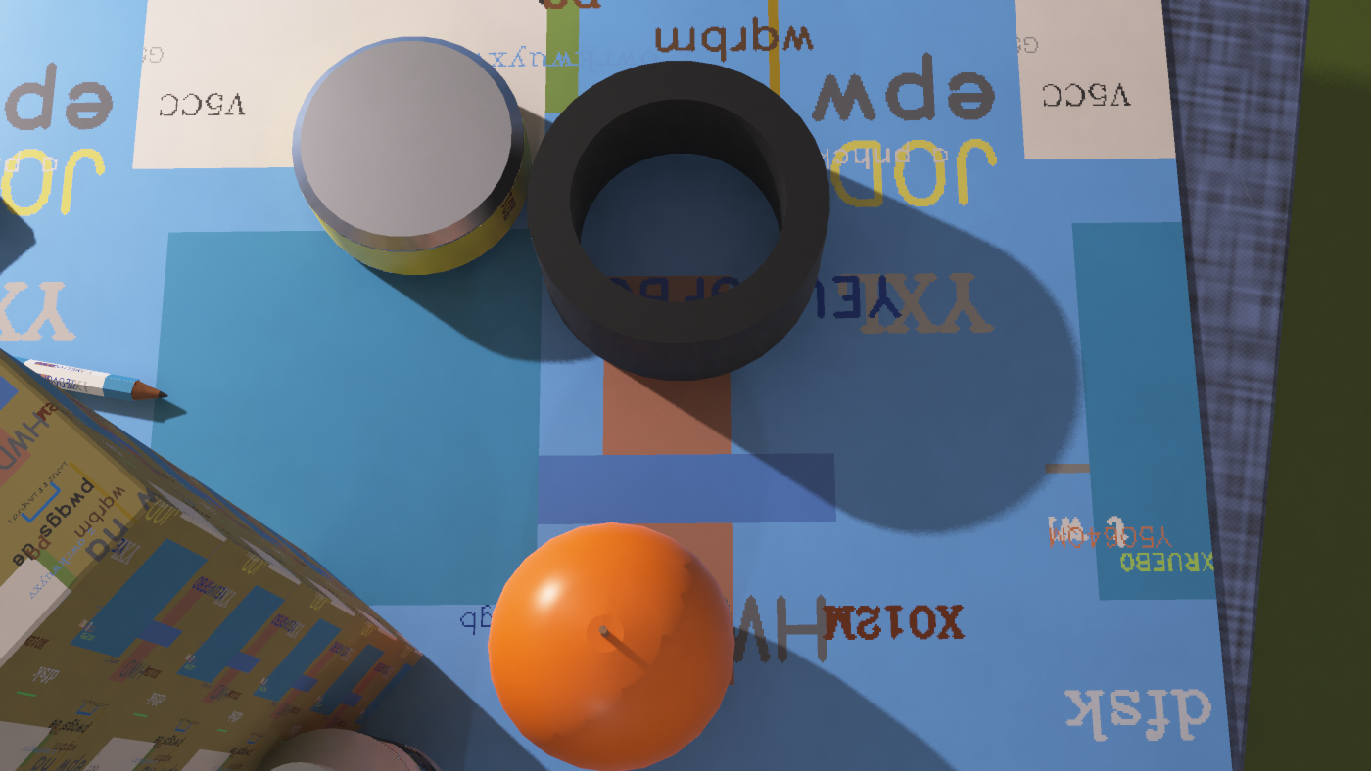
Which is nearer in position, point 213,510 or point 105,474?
point 105,474

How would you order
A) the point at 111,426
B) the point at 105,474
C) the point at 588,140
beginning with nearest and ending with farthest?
the point at 105,474 < the point at 111,426 < the point at 588,140

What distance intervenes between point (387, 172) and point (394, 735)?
0.20 m

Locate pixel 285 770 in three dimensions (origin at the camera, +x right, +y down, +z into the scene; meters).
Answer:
(-0.110, 0.106, 0.443)

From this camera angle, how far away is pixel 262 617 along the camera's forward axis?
15.37 inches

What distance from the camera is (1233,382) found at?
59.3 centimetres

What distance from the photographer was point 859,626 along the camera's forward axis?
569 mm

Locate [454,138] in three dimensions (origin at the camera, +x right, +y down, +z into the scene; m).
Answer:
(-0.084, -0.090, 0.583)

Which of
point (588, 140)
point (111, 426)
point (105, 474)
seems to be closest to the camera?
point (105, 474)

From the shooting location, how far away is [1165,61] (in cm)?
62.5

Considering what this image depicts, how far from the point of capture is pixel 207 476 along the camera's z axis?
1.925 ft

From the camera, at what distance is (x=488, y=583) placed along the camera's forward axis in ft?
1.89

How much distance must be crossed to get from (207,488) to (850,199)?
275 mm

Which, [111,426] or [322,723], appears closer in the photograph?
[111,426]

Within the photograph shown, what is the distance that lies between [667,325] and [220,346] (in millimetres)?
175

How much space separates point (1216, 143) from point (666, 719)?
311mm

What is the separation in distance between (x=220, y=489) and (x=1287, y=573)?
99.7cm

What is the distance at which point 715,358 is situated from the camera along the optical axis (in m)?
0.57

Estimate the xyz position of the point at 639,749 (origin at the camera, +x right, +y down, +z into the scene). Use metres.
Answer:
(-0.014, 0.115, 0.504)

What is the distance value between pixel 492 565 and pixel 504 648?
0.07 meters

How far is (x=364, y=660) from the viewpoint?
1.651 feet

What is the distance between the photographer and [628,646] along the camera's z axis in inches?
19.48
